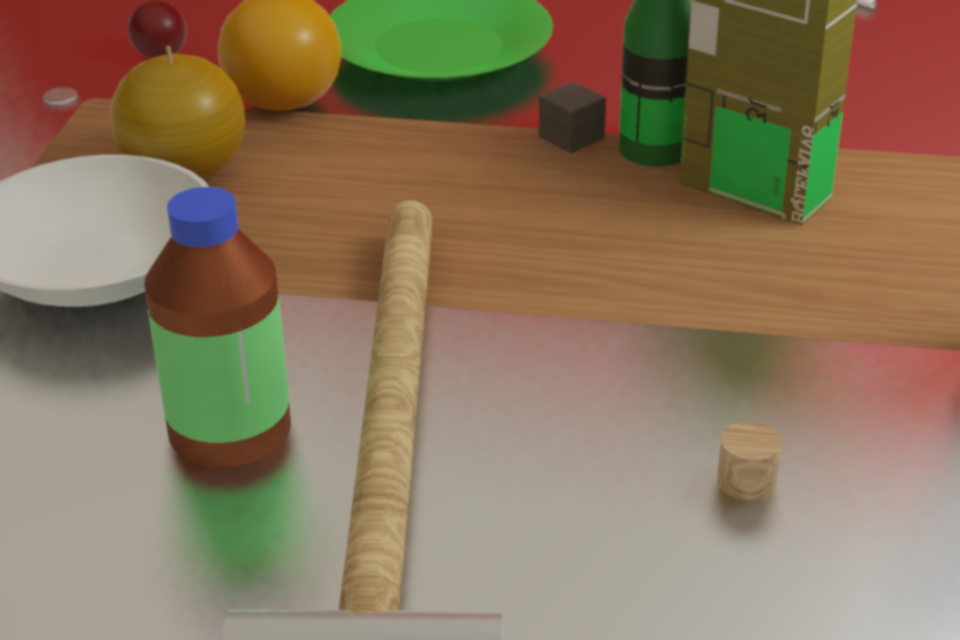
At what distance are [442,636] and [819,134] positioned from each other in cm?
40.6

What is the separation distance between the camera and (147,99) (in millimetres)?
934

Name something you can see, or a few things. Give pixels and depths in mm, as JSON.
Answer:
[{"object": "bowl", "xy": [86, 227], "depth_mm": 933}, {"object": "bottle", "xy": [217, 335], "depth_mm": 722}]

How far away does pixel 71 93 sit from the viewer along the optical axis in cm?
107.6

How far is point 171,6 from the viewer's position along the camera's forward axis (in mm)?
1106

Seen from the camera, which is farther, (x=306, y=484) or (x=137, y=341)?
(x=137, y=341)

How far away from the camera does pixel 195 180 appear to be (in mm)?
920

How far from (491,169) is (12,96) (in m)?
0.334

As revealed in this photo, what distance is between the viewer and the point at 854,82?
1.081 metres

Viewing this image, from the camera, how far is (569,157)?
3.286 ft

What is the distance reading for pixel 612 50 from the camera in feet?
3.689

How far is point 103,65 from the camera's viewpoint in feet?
3.657

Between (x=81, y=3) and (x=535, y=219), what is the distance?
0.451 meters

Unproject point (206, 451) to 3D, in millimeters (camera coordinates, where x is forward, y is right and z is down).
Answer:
(760, -128, 61)

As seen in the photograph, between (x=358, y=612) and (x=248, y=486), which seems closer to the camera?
(x=358, y=612)

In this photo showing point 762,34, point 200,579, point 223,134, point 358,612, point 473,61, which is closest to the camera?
point 358,612

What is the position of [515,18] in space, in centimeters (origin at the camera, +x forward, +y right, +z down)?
(114.2, 2.5, -21.2)

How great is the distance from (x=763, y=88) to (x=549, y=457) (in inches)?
10.55
